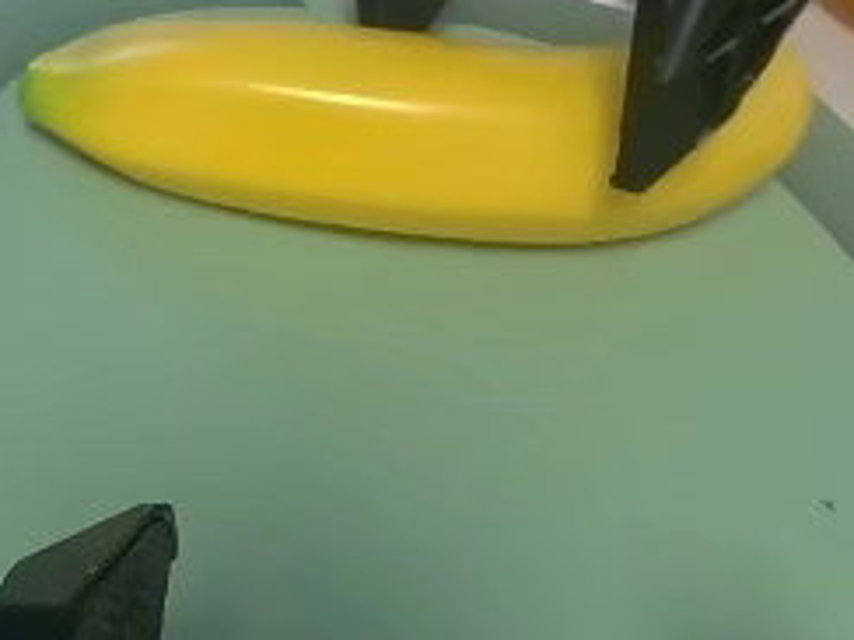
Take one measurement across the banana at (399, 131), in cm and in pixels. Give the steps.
True size ≈ 14.7 cm
Edges: (24, 108), (789, 156)
Size in pixels = √((789 - 24)² + (156 - 108)²) = 767 px
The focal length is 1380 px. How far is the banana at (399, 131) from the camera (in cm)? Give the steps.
Depth = focal length × true size / size in pixels = 1380 × 14.7 / 767 = 26.4 cm
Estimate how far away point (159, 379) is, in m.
0.22
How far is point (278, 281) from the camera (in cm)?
24.1
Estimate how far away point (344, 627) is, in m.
0.20
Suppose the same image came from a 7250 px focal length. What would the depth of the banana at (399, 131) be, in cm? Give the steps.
Depth = focal length × true size / size in pixels = 7250 × 14.7 / 767 = 139.0 cm
